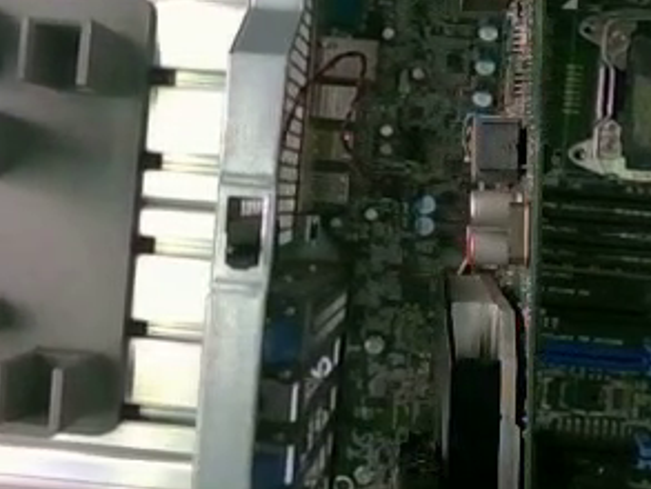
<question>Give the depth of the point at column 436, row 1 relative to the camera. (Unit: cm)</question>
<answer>38.1 cm</answer>
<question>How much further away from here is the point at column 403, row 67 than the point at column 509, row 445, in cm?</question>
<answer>25.3 cm</answer>
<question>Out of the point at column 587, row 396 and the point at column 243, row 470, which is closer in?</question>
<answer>The point at column 243, row 470</answer>
